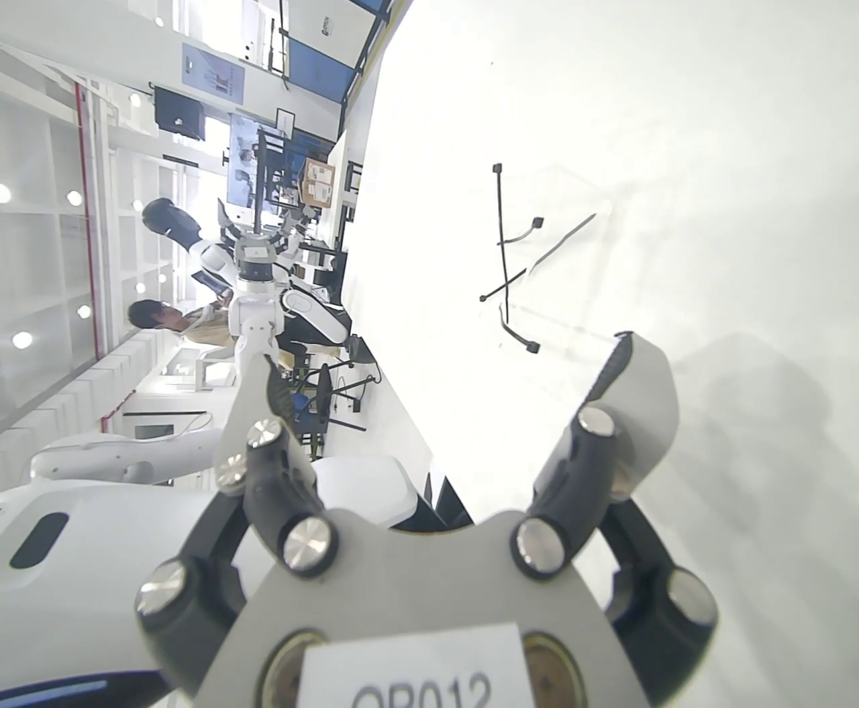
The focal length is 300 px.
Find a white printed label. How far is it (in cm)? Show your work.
Location: (475, 667)
Edge pixels: (303, 665), (525, 665)
Apparent size = 525 − 303 = 222 px
Actual size ≈ 3.2 cm
Distance from the camera = focal length × actual size / apparent size = 300 × 3.2 / 222 = 4.3 cm
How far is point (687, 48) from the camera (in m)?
0.130
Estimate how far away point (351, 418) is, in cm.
333.0
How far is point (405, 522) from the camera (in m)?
0.504
